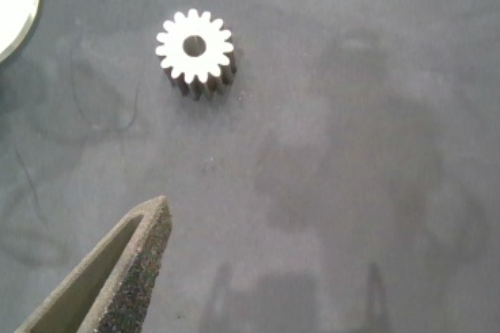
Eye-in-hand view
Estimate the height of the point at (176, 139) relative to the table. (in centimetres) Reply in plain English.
Measured up from the table, the point at (176, 139) is at 0.0 cm.

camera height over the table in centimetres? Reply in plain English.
The camera is 30.8 cm above the table.

